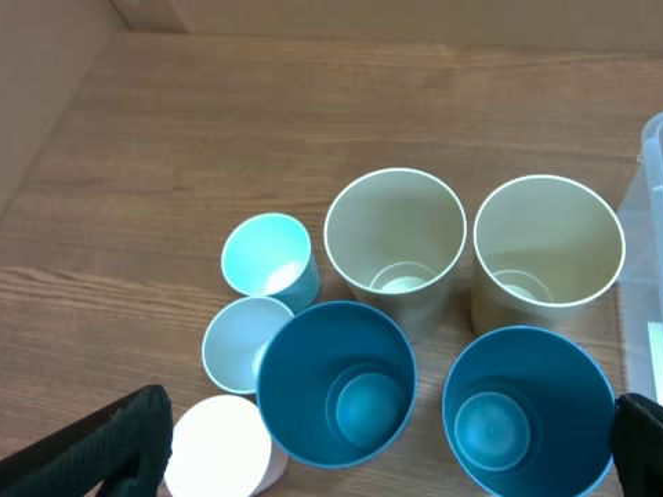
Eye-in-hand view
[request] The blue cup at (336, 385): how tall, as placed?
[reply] 15.6 centimeters
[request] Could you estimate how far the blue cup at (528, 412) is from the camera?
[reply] 35.3 centimeters
